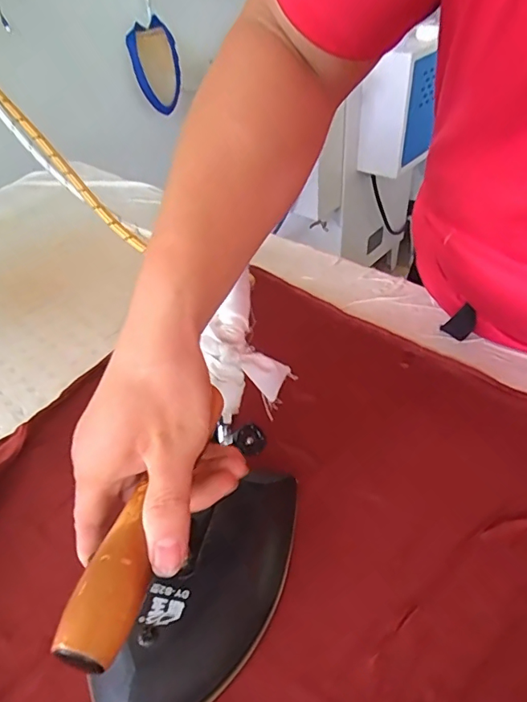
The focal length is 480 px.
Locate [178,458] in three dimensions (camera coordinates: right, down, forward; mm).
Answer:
(-44, 56, 245)

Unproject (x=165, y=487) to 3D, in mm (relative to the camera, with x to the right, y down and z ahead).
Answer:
(-49, 68, 237)

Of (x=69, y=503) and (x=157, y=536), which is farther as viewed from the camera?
(x=69, y=503)

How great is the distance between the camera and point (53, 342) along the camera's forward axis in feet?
1.82

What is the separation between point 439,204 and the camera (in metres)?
0.40

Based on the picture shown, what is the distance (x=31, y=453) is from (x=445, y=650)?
360 mm

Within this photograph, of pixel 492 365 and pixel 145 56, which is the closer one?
pixel 492 365

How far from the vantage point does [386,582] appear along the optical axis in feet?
1.05

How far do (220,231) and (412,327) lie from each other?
305mm

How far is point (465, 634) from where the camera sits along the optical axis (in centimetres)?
29.1

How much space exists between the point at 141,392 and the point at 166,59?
5.101 feet

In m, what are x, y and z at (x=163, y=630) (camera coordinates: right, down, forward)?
(-0.060, 0.169, 0.280)

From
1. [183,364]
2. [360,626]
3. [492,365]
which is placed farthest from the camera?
[492,365]

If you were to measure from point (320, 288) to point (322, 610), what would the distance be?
38.4 centimetres

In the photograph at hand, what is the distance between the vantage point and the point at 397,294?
0.58 meters

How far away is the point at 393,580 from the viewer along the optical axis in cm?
32.1

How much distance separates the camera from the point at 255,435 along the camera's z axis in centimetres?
34.5

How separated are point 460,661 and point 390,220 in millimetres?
1896

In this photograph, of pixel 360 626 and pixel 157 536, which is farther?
pixel 360 626

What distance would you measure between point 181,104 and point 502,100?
5.009ft

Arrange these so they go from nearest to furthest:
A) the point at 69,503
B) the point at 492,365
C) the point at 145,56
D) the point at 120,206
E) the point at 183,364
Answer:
the point at 183,364 < the point at 69,503 < the point at 492,365 < the point at 120,206 < the point at 145,56

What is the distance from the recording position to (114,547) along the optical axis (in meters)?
0.23

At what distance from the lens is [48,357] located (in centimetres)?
53.0
